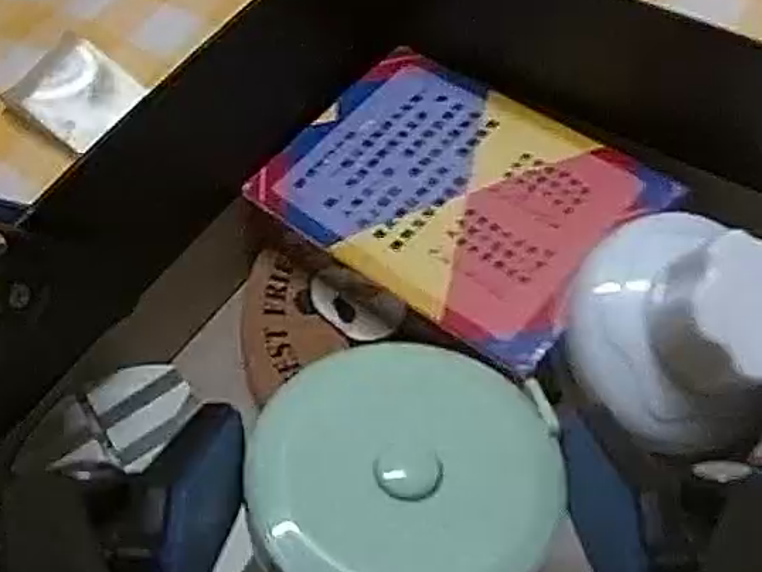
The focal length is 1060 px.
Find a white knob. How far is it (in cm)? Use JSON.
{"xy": [731, 305], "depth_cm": 18.5}
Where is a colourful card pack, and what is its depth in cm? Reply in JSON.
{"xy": [463, 201], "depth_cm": 23.9}
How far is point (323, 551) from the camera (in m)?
0.123
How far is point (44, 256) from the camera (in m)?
0.213
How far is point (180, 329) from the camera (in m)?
0.255
